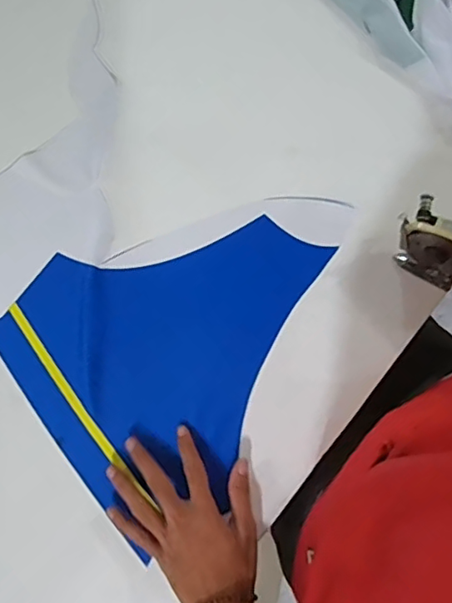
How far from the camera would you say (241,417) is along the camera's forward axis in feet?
1.965

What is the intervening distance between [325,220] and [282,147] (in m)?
0.104

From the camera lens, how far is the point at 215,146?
2.069 feet

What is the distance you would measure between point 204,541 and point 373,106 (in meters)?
0.490

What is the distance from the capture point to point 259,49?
63.8 centimetres

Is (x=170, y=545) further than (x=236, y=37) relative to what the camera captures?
No

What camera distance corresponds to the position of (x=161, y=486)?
21.92 inches

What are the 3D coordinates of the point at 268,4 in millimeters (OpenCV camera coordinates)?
(52, -361, 635)

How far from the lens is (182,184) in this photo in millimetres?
620

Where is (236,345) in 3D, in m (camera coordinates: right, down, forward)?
(0.011, 0.047, 0.614)

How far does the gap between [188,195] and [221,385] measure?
21.4 cm

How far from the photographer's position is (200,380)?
0.607 meters

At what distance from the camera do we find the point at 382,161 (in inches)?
24.59

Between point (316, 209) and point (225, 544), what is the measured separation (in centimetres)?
34.8

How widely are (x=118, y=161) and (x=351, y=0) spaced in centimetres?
33.1

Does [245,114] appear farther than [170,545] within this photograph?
Yes

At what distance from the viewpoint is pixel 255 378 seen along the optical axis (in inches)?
23.80

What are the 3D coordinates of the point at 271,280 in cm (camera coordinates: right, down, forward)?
(5.1, -2.5, 61.6)

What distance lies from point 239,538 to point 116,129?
0.447 meters

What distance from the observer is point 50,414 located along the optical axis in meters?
0.585

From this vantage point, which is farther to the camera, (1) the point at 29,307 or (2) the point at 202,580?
(1) the point at 29,307
